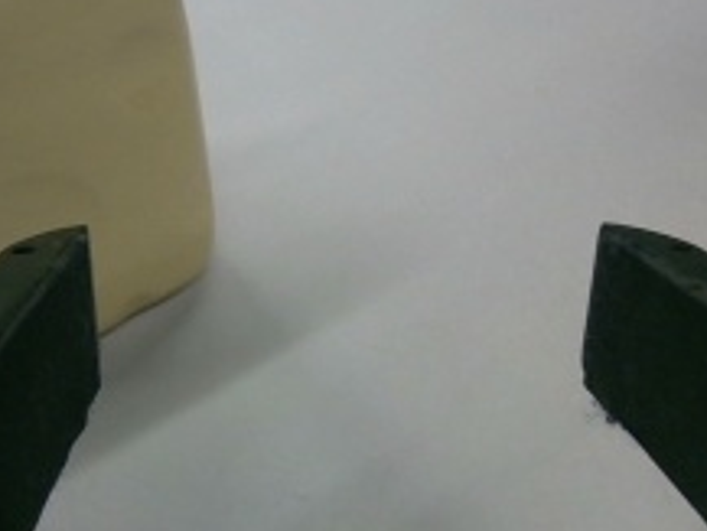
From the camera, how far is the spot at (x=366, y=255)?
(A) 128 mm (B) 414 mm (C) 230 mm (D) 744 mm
C
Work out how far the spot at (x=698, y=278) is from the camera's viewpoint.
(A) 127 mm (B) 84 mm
B
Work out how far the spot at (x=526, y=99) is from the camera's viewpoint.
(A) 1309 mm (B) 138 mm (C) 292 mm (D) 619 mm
C
